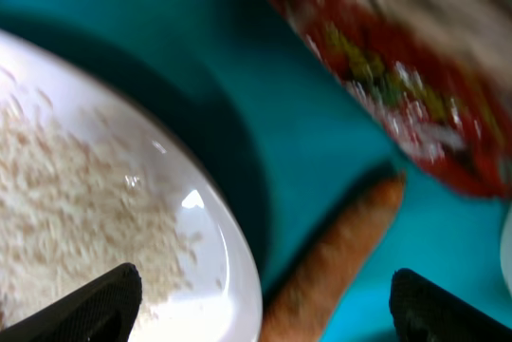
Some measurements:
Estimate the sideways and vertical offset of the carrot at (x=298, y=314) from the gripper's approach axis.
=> right 1.3 cm, down 2.6 cm
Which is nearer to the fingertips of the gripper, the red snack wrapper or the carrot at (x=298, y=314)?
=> carrot
